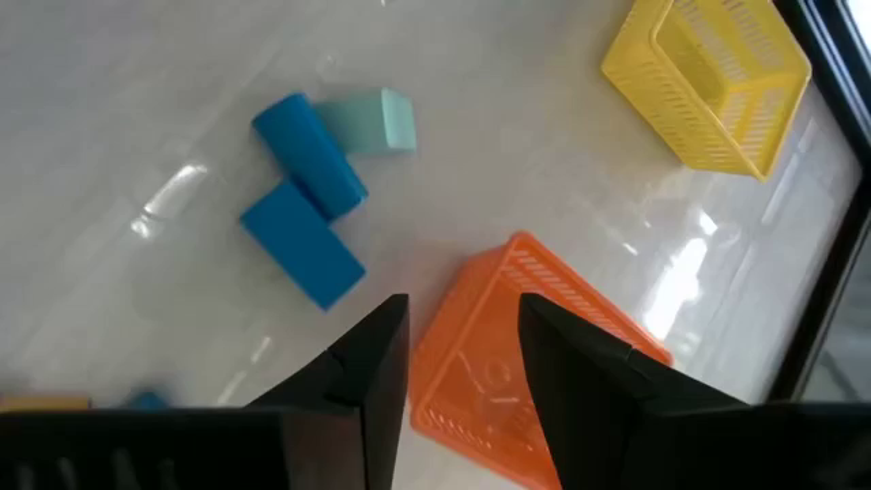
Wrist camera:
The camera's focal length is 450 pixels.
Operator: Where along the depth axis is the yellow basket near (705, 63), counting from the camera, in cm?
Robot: Around 36.1 centimetres.
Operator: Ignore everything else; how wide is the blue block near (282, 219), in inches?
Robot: Around 1.1 inches.
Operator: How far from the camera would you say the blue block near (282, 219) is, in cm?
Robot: Around 21.0 centimetres.
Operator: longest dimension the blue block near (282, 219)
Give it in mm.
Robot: Around 59 millimetres.
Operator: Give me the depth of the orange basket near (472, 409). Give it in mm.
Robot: Around 280 millimetres.
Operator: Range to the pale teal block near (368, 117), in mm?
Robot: Around 224 millimetres.
